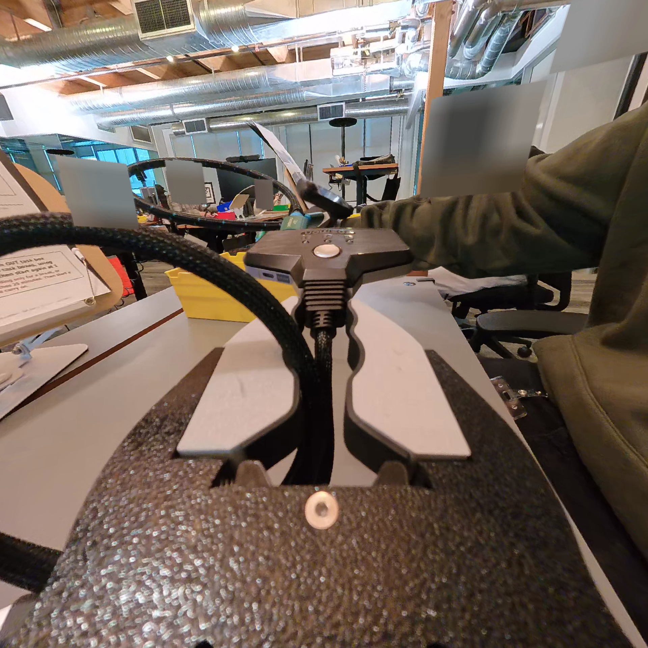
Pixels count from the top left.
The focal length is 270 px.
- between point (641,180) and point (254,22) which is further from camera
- It would be point (254,22).
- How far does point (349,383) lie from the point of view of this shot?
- 80 mm.
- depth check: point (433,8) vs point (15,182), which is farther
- Point (433,8) is farther.
